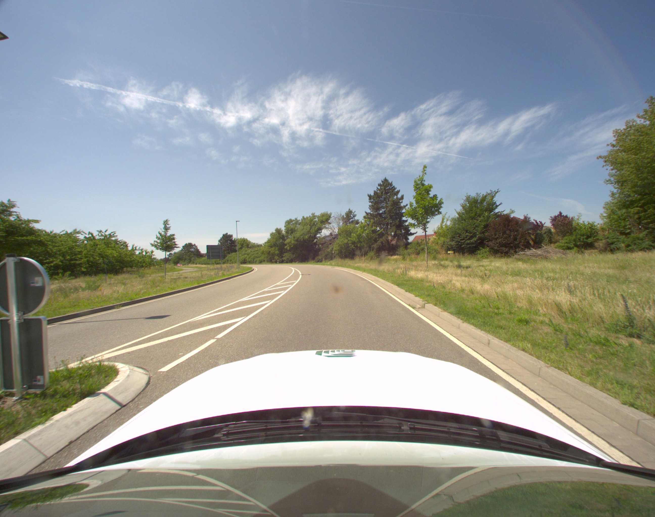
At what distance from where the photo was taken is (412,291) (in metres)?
8.85

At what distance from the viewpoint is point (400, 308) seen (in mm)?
6920

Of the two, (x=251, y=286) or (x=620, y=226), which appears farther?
(x=620, y=226)

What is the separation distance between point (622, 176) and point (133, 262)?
193 ft

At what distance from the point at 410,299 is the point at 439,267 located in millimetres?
7589

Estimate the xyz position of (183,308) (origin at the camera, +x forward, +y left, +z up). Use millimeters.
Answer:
(8085, 4918, -1672)

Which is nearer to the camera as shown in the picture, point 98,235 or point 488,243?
point 488,243

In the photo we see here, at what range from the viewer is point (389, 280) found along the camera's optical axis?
1262cm

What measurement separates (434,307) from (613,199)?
91.7ft

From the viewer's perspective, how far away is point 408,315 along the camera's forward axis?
6085mm

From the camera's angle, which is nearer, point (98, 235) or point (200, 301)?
point (200, 301)

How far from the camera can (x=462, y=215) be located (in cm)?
3254

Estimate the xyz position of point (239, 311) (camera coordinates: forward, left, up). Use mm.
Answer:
(6880, 2585, -1519)

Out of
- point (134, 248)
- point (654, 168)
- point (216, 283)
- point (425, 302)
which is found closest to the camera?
point (425, 302)

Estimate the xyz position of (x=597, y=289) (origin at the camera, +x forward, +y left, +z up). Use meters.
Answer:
(5.37, -5.82, -0.71)

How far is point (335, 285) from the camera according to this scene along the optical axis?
12.3 m

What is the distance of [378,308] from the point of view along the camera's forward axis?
6946 mm

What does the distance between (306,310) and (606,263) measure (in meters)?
14.1

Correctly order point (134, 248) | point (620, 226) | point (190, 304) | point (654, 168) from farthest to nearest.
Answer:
point (134, 248)
point (620, 226)
point (654, 168)
point (190, 304)

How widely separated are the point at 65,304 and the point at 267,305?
7.39m

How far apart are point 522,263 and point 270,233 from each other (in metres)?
55.8

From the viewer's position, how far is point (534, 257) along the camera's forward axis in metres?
15.9

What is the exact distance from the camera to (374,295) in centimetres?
913
